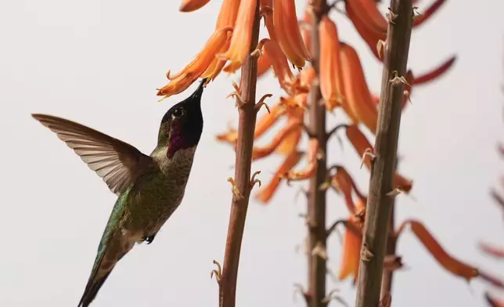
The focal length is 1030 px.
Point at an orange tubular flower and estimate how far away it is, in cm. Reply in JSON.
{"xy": [330, 64], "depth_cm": 41.9}
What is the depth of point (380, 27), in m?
0.365
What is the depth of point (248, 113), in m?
0.293
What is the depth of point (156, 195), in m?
0.400
